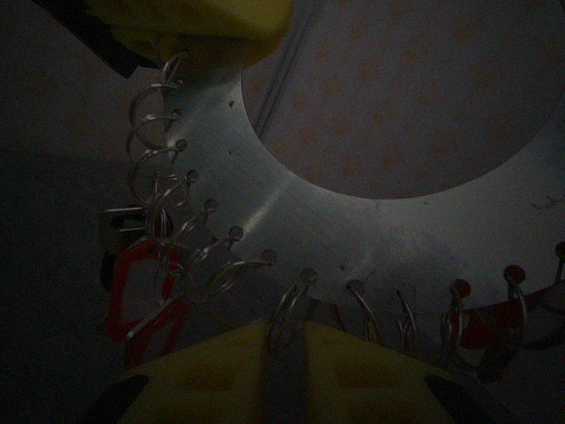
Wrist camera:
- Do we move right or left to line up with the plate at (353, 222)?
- right
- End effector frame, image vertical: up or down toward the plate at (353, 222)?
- up
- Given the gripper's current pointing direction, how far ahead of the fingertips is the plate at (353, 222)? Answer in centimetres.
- 0.6 cm
